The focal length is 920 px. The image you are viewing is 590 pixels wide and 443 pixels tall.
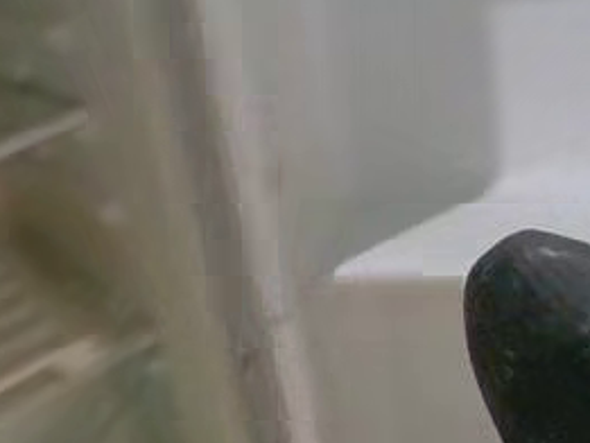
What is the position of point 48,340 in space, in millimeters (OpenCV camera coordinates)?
(-184, 89, 663)

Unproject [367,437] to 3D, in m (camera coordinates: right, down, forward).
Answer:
(0.040, 0.125, 0.539)

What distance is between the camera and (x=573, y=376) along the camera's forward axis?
0.274ft

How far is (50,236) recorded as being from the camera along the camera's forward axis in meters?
0.81

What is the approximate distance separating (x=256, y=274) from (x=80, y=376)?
274mm

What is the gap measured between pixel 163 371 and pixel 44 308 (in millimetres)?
108

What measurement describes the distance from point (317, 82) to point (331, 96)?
0.41 inches

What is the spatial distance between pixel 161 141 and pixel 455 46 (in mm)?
186

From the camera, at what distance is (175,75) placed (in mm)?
504

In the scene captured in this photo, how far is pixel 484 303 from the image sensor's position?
10.1cm

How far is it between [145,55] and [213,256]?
13.7 cm

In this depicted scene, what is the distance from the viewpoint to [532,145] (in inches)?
18.67

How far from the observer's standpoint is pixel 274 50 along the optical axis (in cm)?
43.7

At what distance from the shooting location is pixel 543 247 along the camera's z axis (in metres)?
0.10

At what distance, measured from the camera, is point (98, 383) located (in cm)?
68.5

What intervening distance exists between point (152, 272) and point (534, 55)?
31.6cm

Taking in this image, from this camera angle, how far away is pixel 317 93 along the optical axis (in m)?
0.47

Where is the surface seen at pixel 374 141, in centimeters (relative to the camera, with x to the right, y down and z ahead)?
(3.9, -4.1, 48.6)
